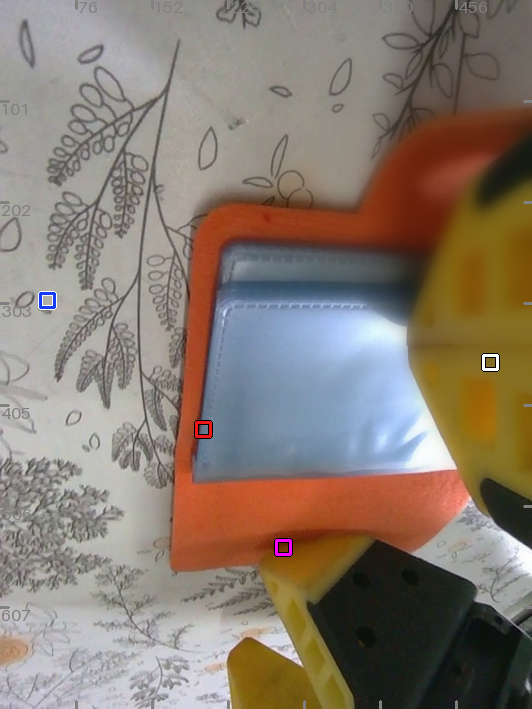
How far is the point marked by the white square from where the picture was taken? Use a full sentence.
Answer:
In camera coordinates, the point marked by the white square has a depth of 61 mm.
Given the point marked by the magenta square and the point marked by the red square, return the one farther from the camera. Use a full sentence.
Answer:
Ranking the point marked by the magenta square and the point marked by the red square by depth, the farther comes out as the point marked by the magenta square.
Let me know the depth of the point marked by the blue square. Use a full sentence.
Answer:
The point marked by the blue square is at a depth of 83 mm.
